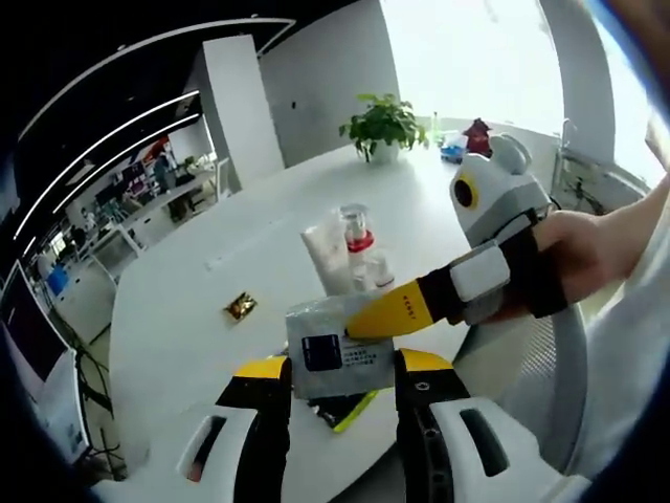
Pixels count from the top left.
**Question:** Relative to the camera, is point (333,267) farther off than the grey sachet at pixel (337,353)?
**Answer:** yep

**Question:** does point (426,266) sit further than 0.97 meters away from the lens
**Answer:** nope

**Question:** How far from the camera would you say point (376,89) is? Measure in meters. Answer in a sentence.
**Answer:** The depth of point (376,89) is 2.089 meters.

